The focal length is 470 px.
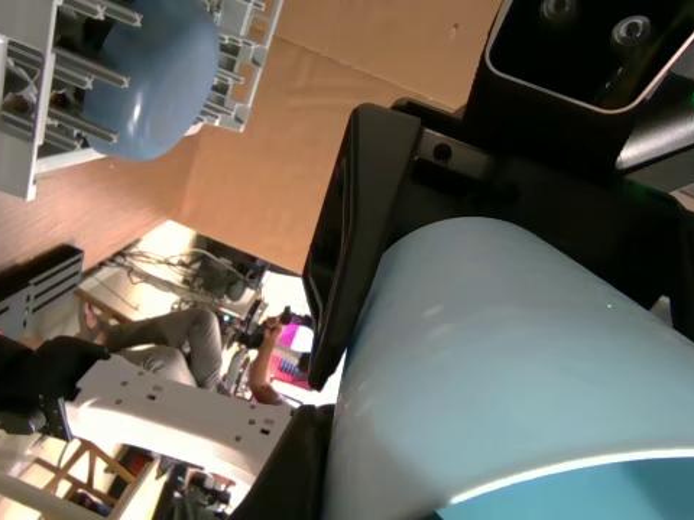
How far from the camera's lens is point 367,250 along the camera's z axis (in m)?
0.10

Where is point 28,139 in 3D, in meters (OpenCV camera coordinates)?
(-0.225, -0.085, 0.322)

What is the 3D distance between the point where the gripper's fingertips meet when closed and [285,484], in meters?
0.03

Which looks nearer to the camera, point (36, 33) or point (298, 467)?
point (298, 467)

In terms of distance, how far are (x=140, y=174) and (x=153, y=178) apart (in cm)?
5.1

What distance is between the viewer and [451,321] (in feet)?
0.24

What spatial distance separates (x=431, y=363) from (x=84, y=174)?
0.62 metres

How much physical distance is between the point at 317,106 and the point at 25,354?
1.913 ft

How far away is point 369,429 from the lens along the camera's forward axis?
0.201 feet

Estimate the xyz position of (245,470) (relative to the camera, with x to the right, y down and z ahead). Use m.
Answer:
(-0.082, 0.169, 0.372)

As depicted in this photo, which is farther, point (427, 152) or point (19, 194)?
point (19, 194)

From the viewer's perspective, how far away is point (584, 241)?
0.14 meters

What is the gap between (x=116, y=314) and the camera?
2334 millimetres

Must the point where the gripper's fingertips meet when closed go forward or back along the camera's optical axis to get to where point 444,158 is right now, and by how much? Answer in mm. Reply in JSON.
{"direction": "forward", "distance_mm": 61}

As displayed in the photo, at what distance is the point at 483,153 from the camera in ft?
0.50

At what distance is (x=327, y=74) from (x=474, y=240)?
75.9cm

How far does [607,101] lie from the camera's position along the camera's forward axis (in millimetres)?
130

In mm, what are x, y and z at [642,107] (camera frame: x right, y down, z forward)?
(80, -41, 129)

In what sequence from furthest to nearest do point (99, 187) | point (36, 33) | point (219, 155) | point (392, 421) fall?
point (219, 155) → point (99, 187) → point (36, 33) → point (392, 421)

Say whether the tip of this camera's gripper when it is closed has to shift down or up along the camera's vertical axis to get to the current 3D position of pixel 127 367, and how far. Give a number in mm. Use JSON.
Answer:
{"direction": "down", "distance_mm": 64}

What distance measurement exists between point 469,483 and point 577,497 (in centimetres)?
5.5

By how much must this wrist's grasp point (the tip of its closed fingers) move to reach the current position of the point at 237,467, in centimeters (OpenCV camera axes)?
(-8.4, 13.4, 28.0)

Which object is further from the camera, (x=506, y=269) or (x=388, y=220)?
(x=388, y=220)

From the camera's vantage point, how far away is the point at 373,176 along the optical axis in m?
0.12

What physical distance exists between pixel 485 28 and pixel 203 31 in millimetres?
451

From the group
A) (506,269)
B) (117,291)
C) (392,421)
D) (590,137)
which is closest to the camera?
(392,421)

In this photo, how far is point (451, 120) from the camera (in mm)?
155
